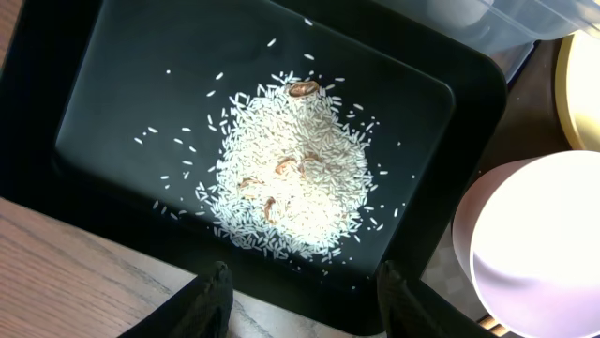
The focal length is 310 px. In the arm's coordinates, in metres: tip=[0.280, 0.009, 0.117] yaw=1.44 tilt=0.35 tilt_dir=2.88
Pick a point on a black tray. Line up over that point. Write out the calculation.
Black tray: at (434, 94)
Going straight down, the gripper lands at: (292, 199)
Error right in the picture: about 0.099 m
Error up in the picture: about 0.076 m
Picture right, in the arm's axes = (cos(yaw), sin(yaw)) = (cos(1.44), sin(1.44)) = (0.130, 0.991)
Picture up, in the arm's axes = (-sin(yaw), cos(yaw)) = (-0.991, 0.130)
Move = error right * picture right + error up * picture up = 0.099 * (0.130, 0.991) + 0.076 * (-0.991, 0.130) = (-0.062, 0.108) m
New position = tip + move = (0.280, 0.009) + (-0.062, 0.108) = (0.218, 0.117) m
Length of the move = sqrt((-0.062)^2 + 0.108^2) = 0.125 m
Lined up already (within 0.02 m)? 0.125 >= 0.02, so no
